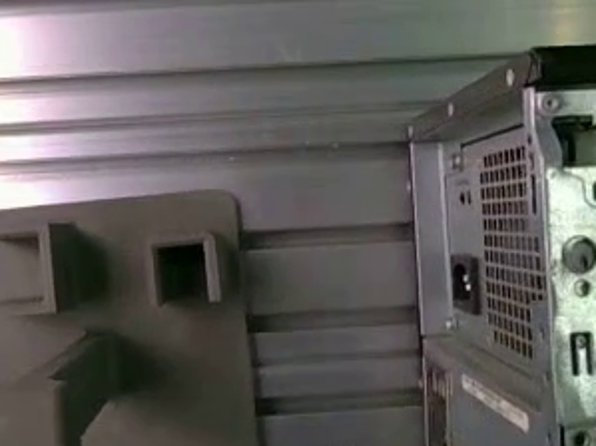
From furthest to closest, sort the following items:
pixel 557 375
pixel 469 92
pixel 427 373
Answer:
1. pixel 427 373
2. pixel 469 92
3. pixel 557 375

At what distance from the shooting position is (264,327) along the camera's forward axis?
1.248 ft

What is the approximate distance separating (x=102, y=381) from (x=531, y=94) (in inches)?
8.28

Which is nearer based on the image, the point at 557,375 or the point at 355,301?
the point at 557,375

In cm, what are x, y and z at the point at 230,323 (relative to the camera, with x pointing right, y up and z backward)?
(-3.2, -4.7, -37.1)

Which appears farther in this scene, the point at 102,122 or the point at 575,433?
the point at 102,122

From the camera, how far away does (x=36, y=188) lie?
37.1 cm

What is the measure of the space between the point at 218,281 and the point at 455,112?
11.9 centimetres

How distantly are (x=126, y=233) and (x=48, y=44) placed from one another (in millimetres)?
98

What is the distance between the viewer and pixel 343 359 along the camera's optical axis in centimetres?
38.2

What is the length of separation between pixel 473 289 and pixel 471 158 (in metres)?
0.054

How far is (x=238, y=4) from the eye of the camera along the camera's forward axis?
1.235 ft

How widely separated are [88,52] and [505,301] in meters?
0.221

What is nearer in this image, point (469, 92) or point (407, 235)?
point (469, 92)

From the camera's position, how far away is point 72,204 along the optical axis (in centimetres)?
36.8

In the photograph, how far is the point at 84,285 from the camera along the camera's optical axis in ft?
1.200

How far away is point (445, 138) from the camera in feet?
1.154

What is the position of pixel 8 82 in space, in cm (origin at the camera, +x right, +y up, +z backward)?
(-13.8, 6.7, -36.9)

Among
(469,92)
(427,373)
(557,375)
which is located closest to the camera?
(557,375)

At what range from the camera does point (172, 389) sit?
0.369 m

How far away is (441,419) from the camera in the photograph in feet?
1.123

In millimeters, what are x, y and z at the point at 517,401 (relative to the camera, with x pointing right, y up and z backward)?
(67, -55, -247)

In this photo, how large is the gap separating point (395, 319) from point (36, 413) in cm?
19.8
